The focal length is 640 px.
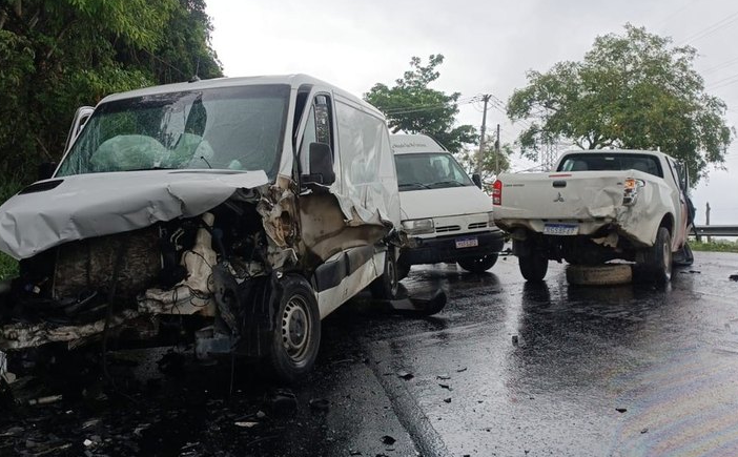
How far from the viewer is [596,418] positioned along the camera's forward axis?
3.67 m

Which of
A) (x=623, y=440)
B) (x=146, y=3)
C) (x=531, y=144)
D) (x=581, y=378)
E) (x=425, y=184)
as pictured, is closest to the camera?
(x=623, y=440)

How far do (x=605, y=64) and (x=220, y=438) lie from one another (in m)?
37.0

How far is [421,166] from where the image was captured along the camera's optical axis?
35.3 feet

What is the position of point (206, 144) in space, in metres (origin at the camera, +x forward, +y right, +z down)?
(4.71, -1.21, -0.63)

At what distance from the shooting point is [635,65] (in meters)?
35.3

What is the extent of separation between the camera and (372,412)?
385 cm

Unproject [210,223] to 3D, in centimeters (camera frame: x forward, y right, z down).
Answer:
(383, -96, -3)

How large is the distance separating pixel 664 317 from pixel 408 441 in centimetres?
436

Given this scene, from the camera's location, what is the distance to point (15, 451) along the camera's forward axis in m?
3.30

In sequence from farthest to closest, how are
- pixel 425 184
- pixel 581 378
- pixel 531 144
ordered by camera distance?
pixel 531 144 → pixel 425 184 → pixel 581 378

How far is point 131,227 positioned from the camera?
3629 mm

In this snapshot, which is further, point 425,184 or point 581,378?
point 425,184

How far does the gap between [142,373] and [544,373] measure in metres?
2.99

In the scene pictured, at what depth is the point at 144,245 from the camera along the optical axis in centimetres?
384

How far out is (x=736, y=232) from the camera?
68.1 ft

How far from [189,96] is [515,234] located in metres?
5.27

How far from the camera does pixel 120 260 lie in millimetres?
3742

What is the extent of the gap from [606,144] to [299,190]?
3380 centimetres

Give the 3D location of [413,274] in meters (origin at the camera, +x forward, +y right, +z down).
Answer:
(11.48, 0.80, 0.83)

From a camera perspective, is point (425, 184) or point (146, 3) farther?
point (425, 184)

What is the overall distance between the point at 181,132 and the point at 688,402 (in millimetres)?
3955

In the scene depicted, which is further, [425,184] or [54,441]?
[425,184]
